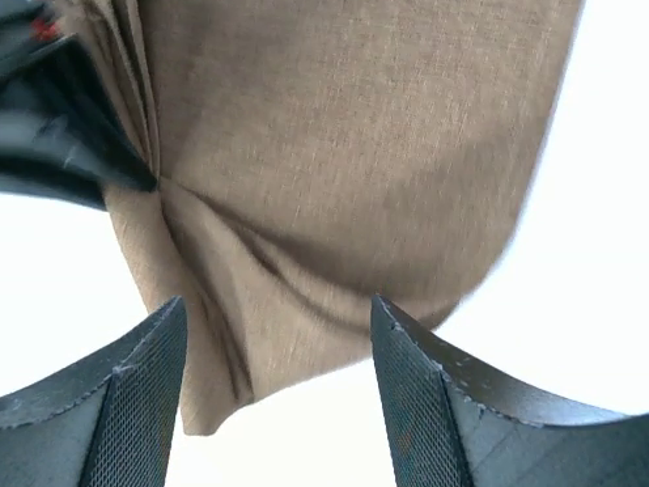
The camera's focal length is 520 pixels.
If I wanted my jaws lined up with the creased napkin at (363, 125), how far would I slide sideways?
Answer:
Right by 3.7 cm
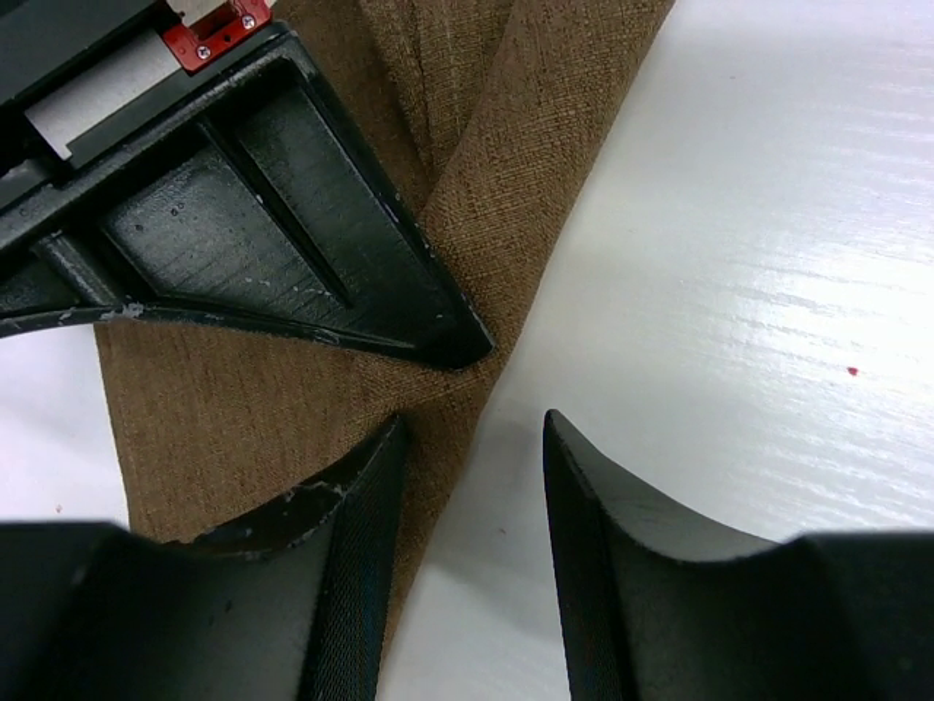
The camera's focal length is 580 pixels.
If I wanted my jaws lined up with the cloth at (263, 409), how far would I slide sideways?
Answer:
Left by 7.1 cm
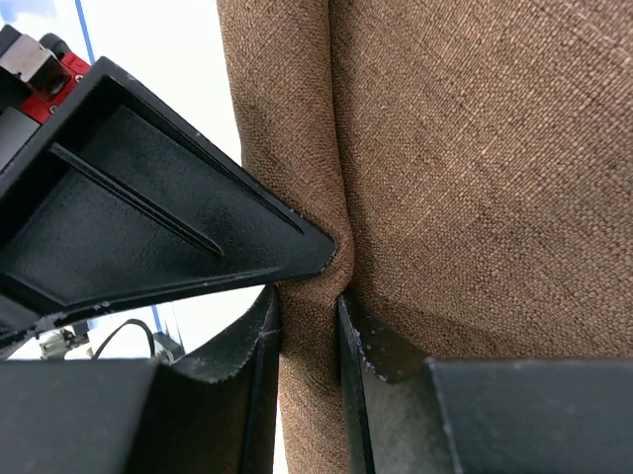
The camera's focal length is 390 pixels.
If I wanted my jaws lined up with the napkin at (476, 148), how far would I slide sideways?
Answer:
Right by 4.3 cm
